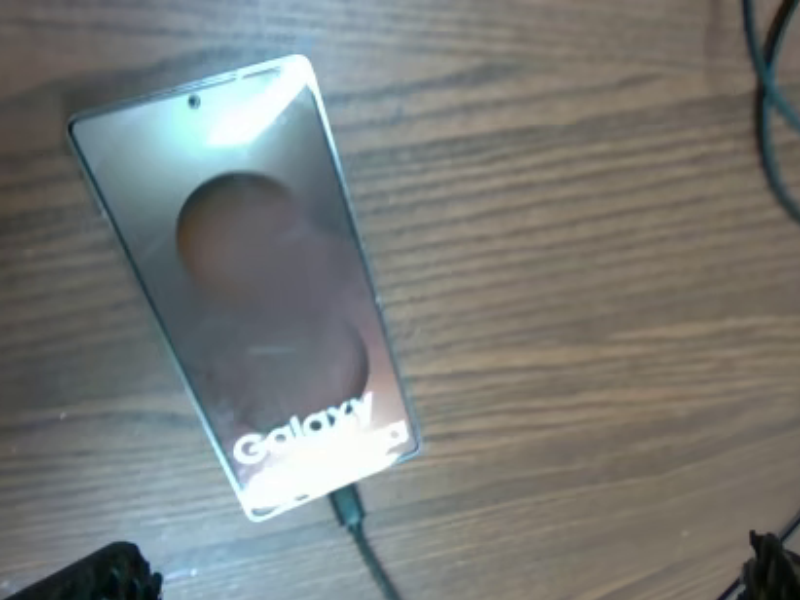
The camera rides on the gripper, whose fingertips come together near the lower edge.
> Teleop check — nudging the hand 10 cm forward, would it still be short of the phone at (207, 156)?
yes
> what correction lines the end effector up with the phone at (207, 156)? horizontal and vertical
I need it in centimetres. Leave out the unit. Count left and down as positive.
8.0, -3.9
